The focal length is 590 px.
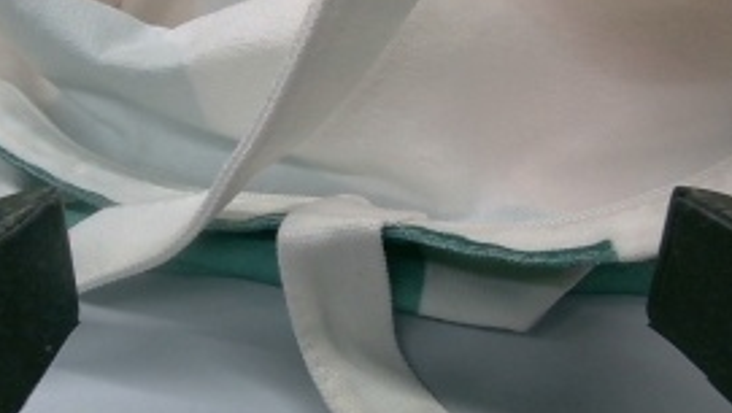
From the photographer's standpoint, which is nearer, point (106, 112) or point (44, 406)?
point (44, 406)

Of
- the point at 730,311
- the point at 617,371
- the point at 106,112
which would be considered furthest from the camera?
the point at 106,112

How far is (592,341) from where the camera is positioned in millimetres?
147

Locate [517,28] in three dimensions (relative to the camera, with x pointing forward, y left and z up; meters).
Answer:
(0.168, -0.043, 0.051)

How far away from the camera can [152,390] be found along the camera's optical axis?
5.88 inches

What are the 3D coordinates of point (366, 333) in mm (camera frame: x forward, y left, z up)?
(149, 0, -32)

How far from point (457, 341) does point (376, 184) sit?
5.2 centimetres

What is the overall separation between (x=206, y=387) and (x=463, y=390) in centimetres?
6.4

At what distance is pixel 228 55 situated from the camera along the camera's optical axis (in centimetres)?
16.5

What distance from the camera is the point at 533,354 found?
0.479 ft

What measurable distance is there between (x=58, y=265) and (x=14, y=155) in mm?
112

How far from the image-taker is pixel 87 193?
17.3 centimetres

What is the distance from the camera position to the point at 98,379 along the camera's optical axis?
0.500 ft

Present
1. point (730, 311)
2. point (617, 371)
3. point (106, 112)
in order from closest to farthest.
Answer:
1. point (730, 311)
2. point (617, 371)
3. point (106, 112)

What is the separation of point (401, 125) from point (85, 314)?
0.355 ft

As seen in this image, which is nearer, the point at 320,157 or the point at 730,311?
the point at 730,311

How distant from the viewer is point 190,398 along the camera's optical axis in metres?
0.147

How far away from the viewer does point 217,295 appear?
0.553ft

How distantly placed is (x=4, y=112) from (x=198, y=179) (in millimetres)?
68

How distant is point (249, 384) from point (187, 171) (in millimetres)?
77

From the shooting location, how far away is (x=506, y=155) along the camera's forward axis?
174mm

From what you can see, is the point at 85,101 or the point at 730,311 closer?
the point at 730,311

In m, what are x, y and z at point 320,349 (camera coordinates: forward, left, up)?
(0.145, 0.012, -0.035)
